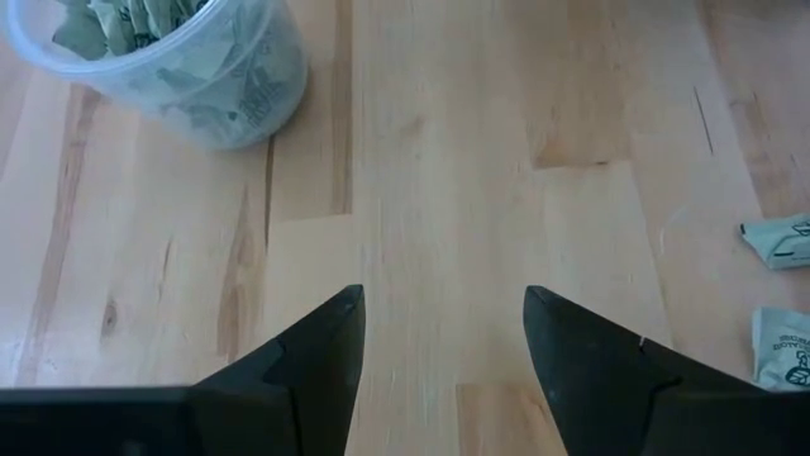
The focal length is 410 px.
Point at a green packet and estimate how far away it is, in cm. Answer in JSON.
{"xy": [777, 238], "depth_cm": 16.1}
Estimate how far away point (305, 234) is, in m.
0.20
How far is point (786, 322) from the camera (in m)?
0.15
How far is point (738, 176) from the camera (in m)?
0.18
